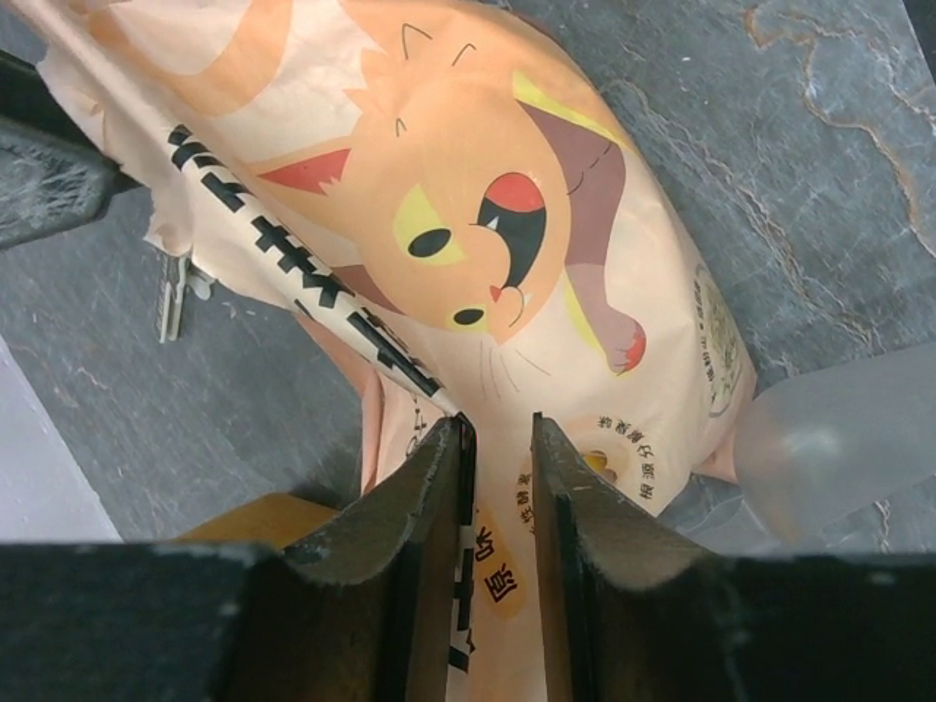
The separation between the fingertips and the bag at (402, 117) measures 0.10 m.
